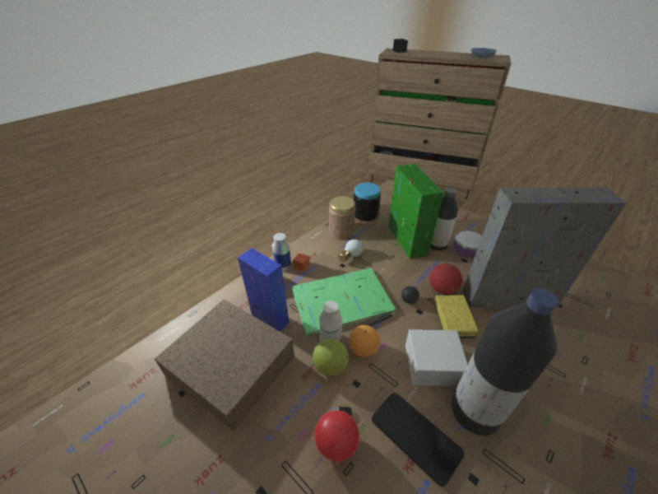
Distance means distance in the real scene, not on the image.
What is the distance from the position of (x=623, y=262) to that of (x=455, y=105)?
4.059 ft

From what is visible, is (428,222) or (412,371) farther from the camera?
(428,222)

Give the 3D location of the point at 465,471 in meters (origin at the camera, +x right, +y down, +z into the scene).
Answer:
(0.220, 0.363, 0.546)

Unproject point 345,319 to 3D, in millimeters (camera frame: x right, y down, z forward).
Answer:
(36, 165, 763)

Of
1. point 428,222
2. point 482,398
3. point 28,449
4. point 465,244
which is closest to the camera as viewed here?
point 482,398

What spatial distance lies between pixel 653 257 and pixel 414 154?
1441 mm

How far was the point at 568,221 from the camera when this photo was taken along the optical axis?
0.637 meters

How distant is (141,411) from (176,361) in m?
0.109

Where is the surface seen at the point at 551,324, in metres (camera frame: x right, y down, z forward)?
(0.285, 0.099, 0.431)

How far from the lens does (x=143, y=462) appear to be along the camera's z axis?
0.559 meters

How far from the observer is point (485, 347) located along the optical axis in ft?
1.586

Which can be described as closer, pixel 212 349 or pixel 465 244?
pixel 212 349

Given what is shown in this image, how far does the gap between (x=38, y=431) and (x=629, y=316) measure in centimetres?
123.4

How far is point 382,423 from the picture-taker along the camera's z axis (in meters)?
0.595

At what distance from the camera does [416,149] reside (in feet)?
6.846

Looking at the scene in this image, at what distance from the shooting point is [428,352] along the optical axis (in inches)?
25.48

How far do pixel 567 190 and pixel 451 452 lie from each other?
20.47 inches

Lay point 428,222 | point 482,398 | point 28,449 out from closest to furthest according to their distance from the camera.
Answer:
point 482,398 → point 28,449 → point 428,222

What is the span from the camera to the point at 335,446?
0.521 m

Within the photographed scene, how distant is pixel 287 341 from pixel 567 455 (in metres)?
0.515

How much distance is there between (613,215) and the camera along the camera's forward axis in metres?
0.626

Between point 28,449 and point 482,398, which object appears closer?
point 482,398

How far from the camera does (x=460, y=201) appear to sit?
2.288 metres
